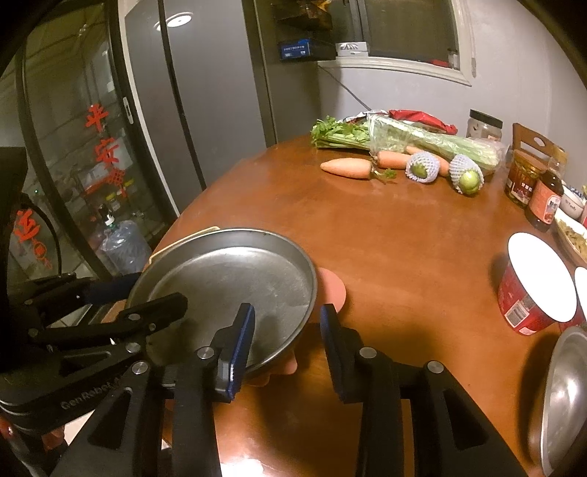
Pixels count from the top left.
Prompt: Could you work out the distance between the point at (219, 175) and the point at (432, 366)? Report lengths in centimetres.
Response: 118.4 cm

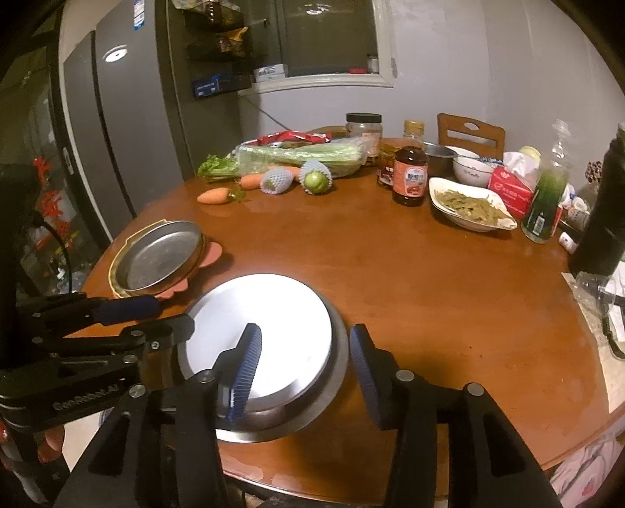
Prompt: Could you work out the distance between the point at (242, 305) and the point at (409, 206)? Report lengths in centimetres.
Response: 34.7 cm

